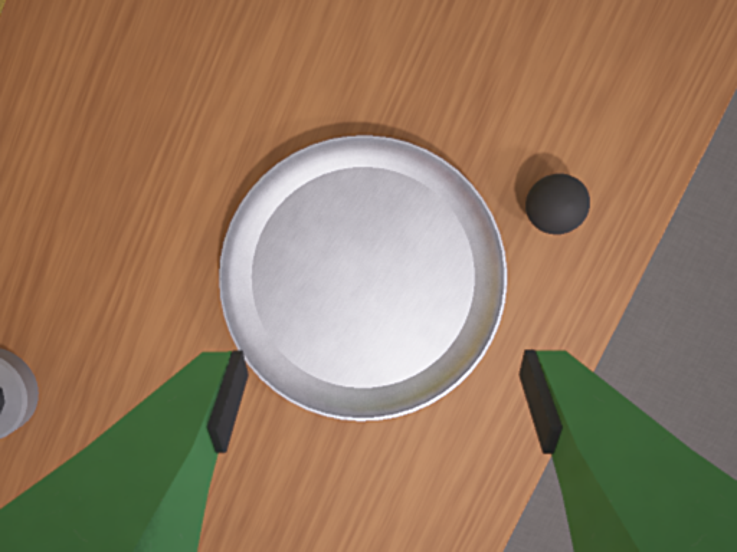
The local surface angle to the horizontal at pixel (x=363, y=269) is 0 degrees.
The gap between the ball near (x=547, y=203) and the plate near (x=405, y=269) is 3 cm.
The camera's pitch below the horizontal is 83 degrees.
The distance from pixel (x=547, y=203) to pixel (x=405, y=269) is 14 cm.
